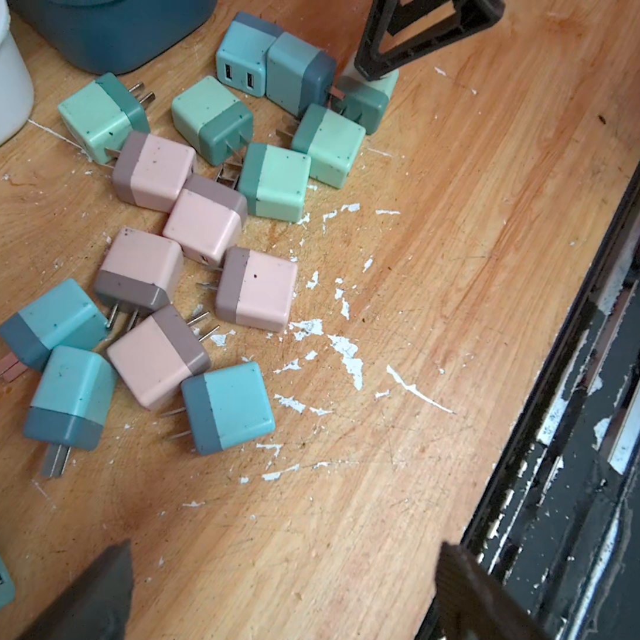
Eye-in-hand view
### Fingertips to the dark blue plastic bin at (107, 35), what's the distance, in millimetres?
roughly 321 mm

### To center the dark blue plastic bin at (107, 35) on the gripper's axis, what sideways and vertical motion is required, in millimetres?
left: 117 mm / up: 140 mm

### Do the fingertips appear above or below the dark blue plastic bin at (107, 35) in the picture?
below

